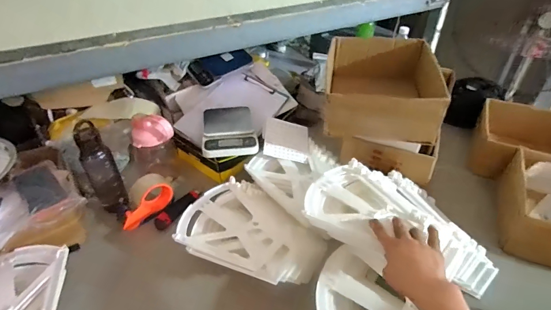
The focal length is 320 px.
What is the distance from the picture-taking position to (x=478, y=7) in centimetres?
170.9

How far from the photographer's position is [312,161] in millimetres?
874

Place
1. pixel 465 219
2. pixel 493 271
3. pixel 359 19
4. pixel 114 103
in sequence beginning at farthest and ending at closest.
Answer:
pixel 359 19, pixel 114 103, pixel 465 219, pixel 493 271

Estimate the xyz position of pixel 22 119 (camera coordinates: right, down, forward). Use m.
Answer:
(-0.912, -0.128, 1.167)

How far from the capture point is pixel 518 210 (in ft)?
2.320

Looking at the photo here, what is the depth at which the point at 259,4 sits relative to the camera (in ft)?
3.155

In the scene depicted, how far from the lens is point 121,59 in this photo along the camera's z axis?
954 mm

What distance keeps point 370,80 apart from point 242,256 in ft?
2.100

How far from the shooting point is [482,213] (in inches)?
31.83

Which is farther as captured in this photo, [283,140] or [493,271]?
[283,140]

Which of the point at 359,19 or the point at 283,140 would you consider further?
the point at 359,19

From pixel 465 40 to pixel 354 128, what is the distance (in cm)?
148.0

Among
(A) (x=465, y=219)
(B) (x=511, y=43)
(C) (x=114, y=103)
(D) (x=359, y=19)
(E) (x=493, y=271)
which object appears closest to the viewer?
(E) (x=493, y=271)

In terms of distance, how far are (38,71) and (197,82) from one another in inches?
16.50

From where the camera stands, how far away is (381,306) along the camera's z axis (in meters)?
0.561

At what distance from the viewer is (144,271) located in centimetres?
68.2

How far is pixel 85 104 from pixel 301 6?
0.740m

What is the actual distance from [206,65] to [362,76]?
496 mm

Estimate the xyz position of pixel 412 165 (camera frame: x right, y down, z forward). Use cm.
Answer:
(36.4, 2.8, 86.0)

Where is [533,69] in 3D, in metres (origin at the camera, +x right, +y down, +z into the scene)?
(1.579, -0.523, 1.981)

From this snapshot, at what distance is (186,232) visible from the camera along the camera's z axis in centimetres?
68.7

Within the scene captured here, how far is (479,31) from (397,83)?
119.2 cm

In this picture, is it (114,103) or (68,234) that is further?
(114,103)
